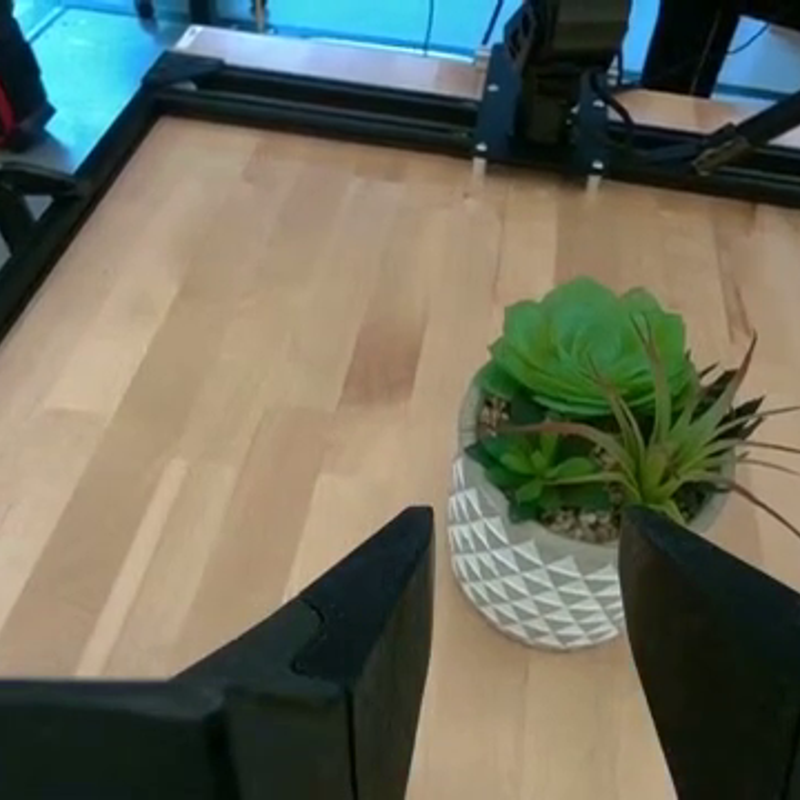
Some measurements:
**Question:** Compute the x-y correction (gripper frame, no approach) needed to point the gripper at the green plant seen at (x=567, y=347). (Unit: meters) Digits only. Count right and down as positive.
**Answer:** 0.040, 0.032

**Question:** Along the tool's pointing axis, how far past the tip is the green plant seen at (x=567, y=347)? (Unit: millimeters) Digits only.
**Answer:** 222

